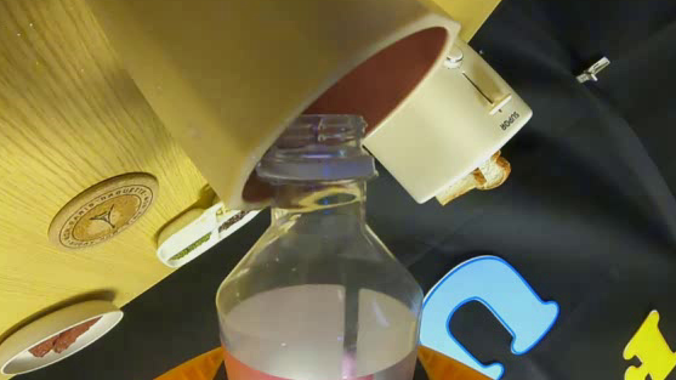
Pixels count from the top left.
distance the bottle at pixel x=319, y=336 to the cup at pixel x=257, y=27 = 80 millimeters
the spot at x=118, y=74 depth (from camera) = 157 millimeters
camera depth of the bottle at pixel x=319, y=336 = 91 millimeters
deeper object, the cup at pixel x=257, y=27 vs the round wooden coaster at pixel x=103, y=210 = the round wooden coaster
distance camera to the spot at x=517, y=51 = 976 millimeters
farther from viewpoint the spot at x=216, y=56 vs the spot at x=492, y=239 = the spot at x=492, y=239
the round wooden coaster at pixel x=103, y=210 → the spot at x=492, y=239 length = 765 millimeters
